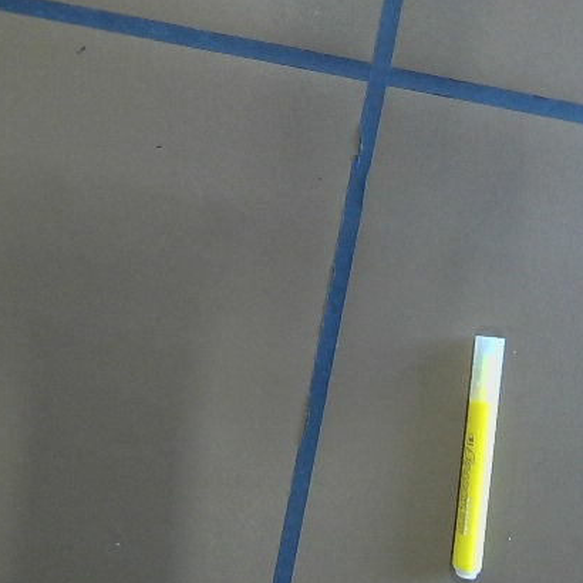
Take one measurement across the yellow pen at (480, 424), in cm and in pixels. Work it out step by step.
Actual size ≈ 13.3 cm
Endpoints: (465, 577), (490, 337)
Apparent size = √((490 - 465)² + (577 - 337)²) = 241 px
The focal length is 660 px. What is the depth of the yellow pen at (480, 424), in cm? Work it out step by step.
Distance from the camera = focal length × actual size / apparent size = 660 × 13.3 / 241 = 36.4 cm
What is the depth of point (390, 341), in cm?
36.1
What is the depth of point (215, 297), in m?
0.358
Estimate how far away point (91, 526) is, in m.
0.362
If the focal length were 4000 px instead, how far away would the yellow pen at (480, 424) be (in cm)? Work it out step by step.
Distance from the camera = focal length × actual size / apparent size = 4000 × 13.3 / 241 = 220.7 cm
